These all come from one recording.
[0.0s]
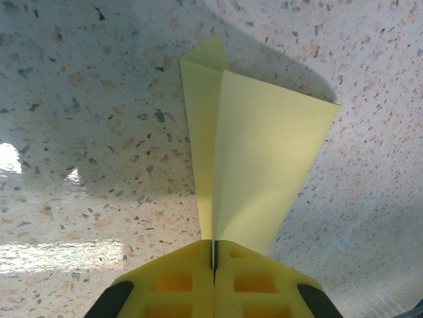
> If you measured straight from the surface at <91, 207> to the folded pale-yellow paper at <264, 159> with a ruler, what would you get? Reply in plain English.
My estimate is 7.6 cm.
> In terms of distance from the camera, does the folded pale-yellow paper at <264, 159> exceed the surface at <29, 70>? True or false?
True
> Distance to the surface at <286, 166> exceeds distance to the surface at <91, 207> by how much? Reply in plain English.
3.1 cm more distance.
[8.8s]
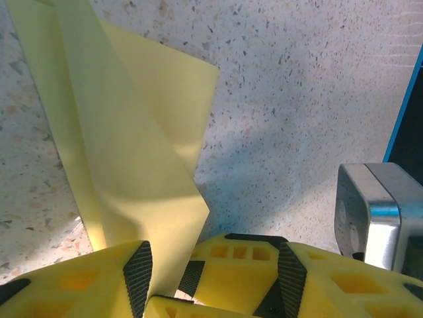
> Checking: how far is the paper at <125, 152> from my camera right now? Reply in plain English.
The camera is 10.0 cm from the paper at <125, 152>.
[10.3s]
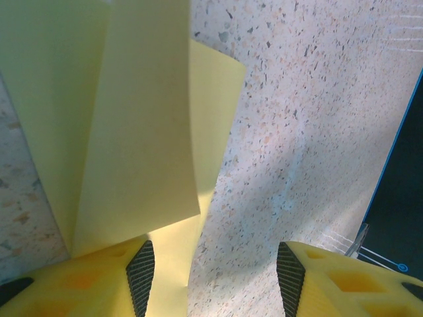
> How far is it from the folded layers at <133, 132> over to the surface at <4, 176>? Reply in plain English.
About 3.2 cm.
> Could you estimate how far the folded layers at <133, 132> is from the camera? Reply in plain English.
Roughly 7.5 cm from the viewpoint.
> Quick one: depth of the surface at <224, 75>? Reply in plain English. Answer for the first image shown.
It's about 9.2 cm away.
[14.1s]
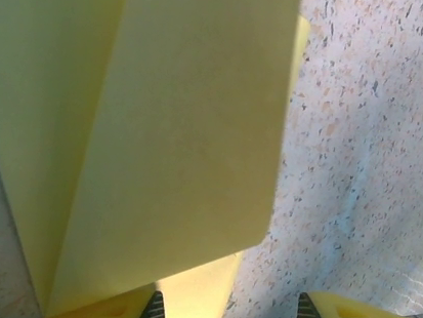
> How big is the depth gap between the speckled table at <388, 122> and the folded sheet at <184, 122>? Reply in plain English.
Roughly 7.5 cm.
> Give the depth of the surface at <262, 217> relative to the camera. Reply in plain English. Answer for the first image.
Estimated at 14.1 cm.
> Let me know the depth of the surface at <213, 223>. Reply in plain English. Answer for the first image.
Estimated at 12.7 cm.
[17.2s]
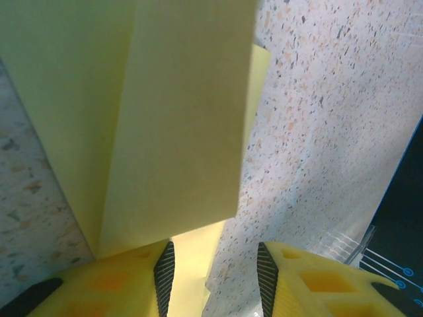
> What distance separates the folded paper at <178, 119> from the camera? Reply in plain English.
I'd say 7.5 cm.
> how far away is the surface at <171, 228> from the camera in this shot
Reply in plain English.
The depth is 9.0 cm.
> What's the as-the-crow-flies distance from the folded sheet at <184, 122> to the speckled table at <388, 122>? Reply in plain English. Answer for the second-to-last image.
Looks like 10.7 cm.
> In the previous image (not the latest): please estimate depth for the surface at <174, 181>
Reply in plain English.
8.5 cm, roughly.
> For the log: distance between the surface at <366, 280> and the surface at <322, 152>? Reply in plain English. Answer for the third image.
14.4 cm
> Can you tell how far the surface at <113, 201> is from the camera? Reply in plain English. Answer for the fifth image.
About 7.0 cm from the camera.
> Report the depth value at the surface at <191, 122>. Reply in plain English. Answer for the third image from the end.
Looks like 8.9 cm.
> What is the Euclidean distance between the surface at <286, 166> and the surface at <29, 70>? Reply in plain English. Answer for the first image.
It's about 10.8 cm.
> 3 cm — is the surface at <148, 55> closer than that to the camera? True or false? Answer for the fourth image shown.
False
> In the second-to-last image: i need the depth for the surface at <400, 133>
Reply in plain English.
It's about 17.1 cm away.
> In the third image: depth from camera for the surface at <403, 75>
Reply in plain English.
Estimated at 31.9 cm.
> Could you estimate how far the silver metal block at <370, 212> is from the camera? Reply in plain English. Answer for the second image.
The depth is 9.0 cm.
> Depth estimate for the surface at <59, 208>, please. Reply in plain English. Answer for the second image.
Roughly 9.3 cm from the viewpoint.
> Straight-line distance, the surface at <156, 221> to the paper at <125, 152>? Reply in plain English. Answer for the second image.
Roughly 3.4 cm in a straight line.
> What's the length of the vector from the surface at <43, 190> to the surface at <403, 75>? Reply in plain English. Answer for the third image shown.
Around 39.7 cm, point to point.
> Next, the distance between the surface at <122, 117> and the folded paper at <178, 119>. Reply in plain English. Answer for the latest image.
approx 1.7 cm
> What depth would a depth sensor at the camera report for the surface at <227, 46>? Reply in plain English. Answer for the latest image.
It's 7.7 cm away.
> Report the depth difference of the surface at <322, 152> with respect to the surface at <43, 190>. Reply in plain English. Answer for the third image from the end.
It's 13.4 cm deeper.
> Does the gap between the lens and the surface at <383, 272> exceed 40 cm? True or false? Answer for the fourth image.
False
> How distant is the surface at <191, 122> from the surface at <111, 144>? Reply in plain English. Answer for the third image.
Best guess: 2.9 cm.
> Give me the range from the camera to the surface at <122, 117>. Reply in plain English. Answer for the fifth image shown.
The surface at <122, 117> sits about 6.4 cm away.
